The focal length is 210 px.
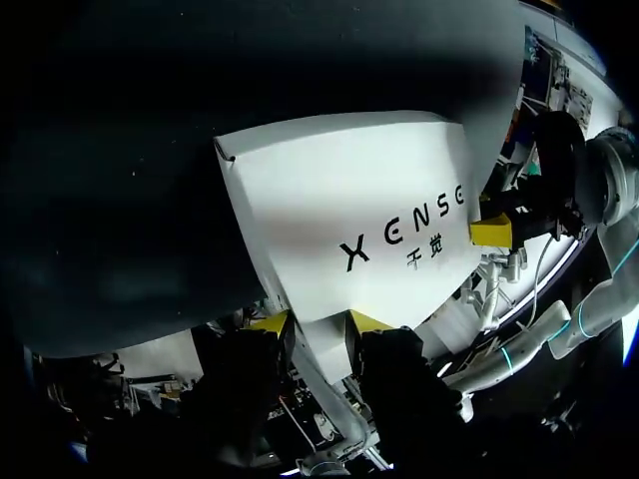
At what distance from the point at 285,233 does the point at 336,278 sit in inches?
1.36

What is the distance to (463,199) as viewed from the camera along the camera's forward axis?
5.90 inches

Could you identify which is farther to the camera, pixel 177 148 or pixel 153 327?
pixel 153 327

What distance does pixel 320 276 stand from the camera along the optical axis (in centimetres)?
9.4

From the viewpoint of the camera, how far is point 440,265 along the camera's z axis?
0.15 meters

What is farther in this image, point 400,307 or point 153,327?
point 153,327

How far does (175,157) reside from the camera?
92mm

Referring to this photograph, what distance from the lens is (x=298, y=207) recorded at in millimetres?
82

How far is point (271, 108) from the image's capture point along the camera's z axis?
0.11m

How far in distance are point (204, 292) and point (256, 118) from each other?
0.16m

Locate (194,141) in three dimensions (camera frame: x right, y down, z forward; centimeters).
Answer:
(-7.1, -5.2, 9.4)

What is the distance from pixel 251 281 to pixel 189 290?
0.06 metres

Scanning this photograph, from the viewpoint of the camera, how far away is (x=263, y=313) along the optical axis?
1.05 meters

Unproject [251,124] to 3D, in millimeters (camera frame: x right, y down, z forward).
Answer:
(-41, -65, 107)

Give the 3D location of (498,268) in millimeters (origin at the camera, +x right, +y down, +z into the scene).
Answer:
(1180, 230, 1020)

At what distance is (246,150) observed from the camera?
7.1 centimetres

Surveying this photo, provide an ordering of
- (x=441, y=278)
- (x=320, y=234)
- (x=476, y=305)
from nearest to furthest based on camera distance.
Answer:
(x=320, y=234) → (x=441, y=278) → (x=476, y=305)

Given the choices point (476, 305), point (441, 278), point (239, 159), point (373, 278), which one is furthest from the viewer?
point (476, 305)

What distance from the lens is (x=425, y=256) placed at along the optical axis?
13.2cm

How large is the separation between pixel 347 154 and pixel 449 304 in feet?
20.25

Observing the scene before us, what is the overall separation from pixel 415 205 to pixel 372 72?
4.08 inches

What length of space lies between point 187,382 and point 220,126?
3.67 metres

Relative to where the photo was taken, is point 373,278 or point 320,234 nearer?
point 320,234
